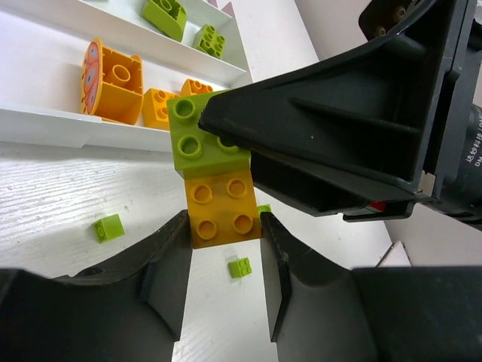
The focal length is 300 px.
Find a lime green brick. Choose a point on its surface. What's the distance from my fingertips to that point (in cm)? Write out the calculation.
Where the fingertips would meet: at (231, 217), depth ≈ 14.9 cm
Lime green brick: at (109, 229), depth ≈ 20.1 cm
Forward = object depth - fingertip depth = 20.1 - 14.9 = 5.2 cm
Right of the fingertips ≈ -8.5 cm
Down from the fingertips ≈ 1.4 cm
Distance = sqrt(forward^2 + right^2 + down^2) = sqrt(5.2^2 + (-8.5)^2 + 1.4^2) = 10.1 cm
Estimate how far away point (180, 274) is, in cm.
11.4
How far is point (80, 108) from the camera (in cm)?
22.4
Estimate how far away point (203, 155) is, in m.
0.12
